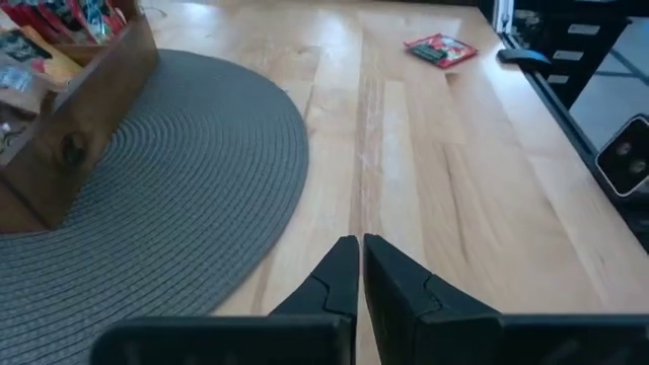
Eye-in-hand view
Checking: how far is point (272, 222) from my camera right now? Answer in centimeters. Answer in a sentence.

The estimated depth of point (272, 222) from the camera is 22.1 cm.

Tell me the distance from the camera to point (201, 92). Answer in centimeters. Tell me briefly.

The camera is separated from point (201, 92) by 32.3 cm.

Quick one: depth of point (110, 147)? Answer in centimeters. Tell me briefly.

The picture puts point (110, 147) at a depth of 26.0 cm.

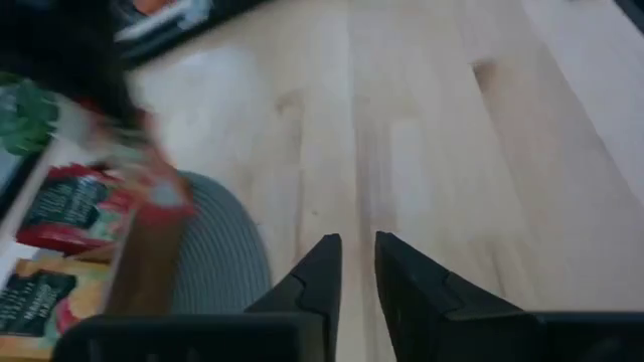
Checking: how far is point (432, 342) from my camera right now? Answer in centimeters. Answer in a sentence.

The estimated depth of point (432, 342) from the camera is 6.3 cm.

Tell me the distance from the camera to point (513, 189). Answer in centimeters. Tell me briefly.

The camera is separated from point (513, 189) by 18.2 cm.

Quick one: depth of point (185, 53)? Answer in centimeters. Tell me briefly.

The picture puts point (185, 53) at a depth of 49.4 cm.

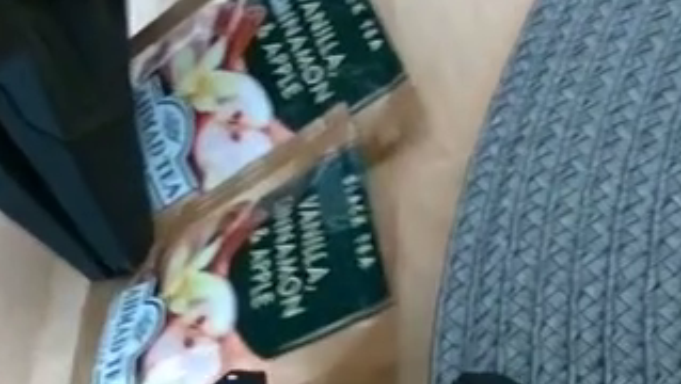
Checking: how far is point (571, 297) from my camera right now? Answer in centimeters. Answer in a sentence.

The estimated depth of point (571, 297) from the camera is 9.9 cm.

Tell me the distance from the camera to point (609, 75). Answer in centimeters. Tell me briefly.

The camera is separated from point (609, 75) by 11.3 cm.

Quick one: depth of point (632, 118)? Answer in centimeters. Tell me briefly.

The picture puts point (632, 118) at a depth of 10.7 cm.

